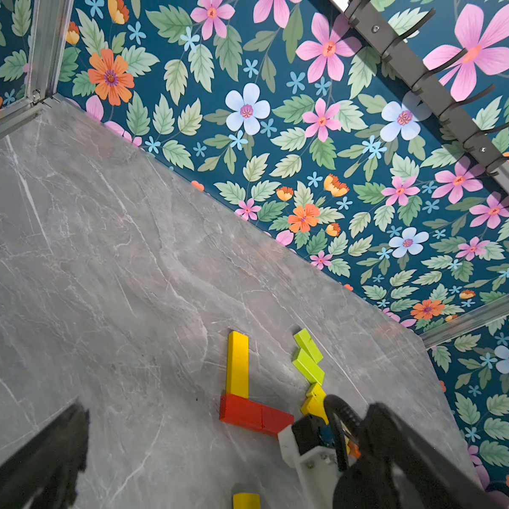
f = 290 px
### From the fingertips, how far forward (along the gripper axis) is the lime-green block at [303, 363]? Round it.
0.29 m

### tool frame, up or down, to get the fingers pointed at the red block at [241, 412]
down

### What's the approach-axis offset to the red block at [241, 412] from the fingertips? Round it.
0.18 m

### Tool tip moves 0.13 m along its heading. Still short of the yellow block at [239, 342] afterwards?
yes

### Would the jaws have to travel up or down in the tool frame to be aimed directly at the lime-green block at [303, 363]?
down

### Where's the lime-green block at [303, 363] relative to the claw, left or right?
right

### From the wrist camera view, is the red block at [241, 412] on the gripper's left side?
no

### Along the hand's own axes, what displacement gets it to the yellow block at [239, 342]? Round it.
right 0.01 m, down 0.21 m, forward 0.27 m

